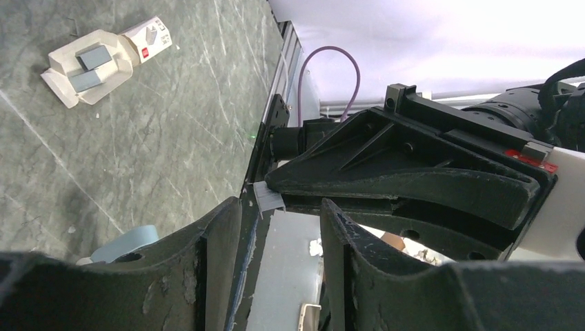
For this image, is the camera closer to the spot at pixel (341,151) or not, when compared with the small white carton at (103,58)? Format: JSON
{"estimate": true}
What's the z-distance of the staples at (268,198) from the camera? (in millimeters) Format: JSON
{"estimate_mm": 164}
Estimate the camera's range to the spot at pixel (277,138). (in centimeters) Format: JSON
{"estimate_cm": 54.1}
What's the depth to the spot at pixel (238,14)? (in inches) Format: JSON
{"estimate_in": 18.4}
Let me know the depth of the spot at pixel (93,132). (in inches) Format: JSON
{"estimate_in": 10.1}
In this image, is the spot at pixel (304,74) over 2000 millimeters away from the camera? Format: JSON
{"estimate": false}
